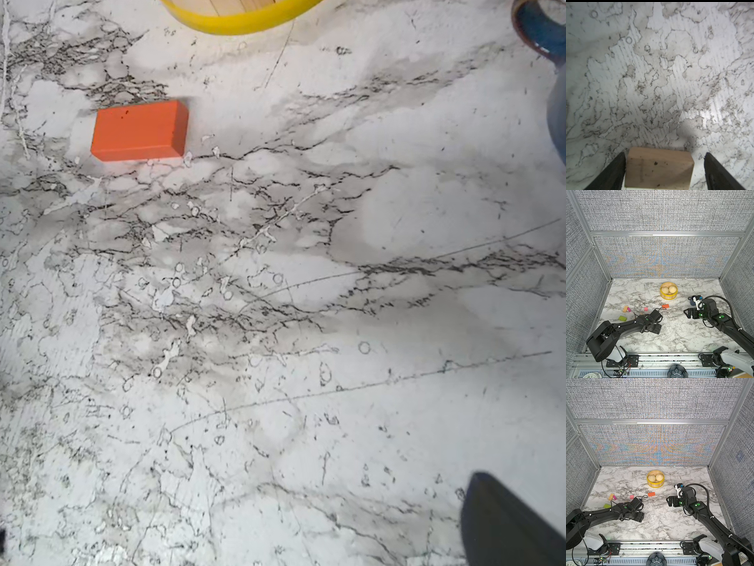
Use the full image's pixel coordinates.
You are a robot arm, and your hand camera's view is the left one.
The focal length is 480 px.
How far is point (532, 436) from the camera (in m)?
0.194
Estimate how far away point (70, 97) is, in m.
0.347
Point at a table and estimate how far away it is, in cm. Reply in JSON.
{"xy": [305, 336], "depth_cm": 23.9}
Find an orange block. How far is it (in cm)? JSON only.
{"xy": [141, 131], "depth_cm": 29.4}
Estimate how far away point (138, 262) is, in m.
0.287
